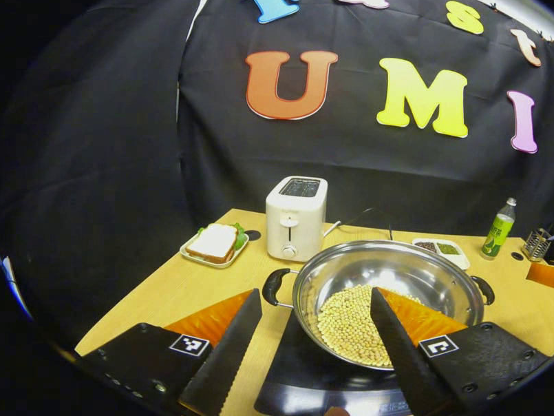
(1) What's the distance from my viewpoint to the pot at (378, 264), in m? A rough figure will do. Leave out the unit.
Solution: 0.33
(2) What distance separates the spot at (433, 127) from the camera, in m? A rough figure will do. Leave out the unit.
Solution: 0.52
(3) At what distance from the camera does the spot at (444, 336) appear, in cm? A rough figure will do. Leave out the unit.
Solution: 6
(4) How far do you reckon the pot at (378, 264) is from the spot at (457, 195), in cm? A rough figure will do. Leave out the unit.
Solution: 52
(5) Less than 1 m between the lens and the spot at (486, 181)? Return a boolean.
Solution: True
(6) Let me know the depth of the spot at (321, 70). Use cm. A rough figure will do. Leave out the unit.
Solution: 55
